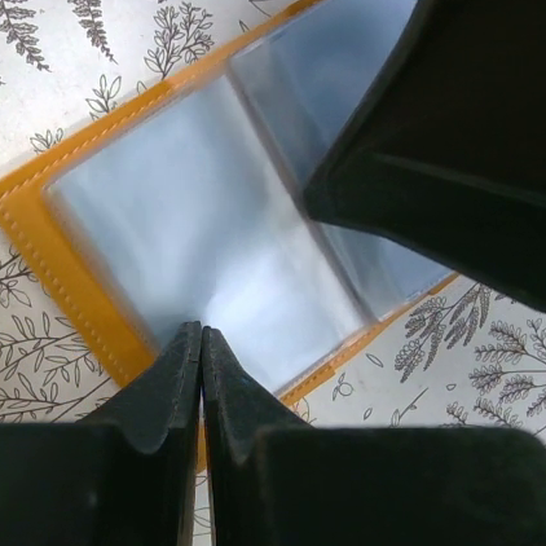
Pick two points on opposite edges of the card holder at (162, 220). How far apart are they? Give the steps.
Real size ~ 10.4 cm
Opposite edges: (195, 65), (363, 343)
Apparent size = sqrt((363 - 195)**2 + (343 - 65)**2) = 325 px
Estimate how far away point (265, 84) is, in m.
0.147
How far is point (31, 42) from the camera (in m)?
0.133
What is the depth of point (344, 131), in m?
0.125
